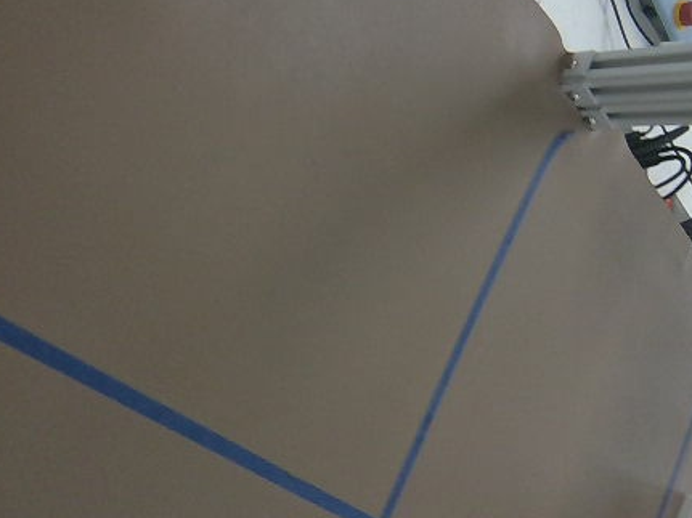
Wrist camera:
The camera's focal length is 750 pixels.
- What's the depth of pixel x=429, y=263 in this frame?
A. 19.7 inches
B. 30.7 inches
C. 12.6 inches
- A. 19.7 inches
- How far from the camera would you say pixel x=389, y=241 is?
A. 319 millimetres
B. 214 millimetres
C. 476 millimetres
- C. 476 millimetres
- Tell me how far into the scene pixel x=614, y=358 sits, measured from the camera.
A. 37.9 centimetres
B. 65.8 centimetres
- B. 65.8 centimetres
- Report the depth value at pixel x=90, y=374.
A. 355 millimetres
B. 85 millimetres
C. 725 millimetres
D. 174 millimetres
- A. 355 millimetres
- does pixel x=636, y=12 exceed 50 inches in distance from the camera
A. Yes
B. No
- B. No
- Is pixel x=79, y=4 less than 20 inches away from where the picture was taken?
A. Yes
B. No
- A. Yes
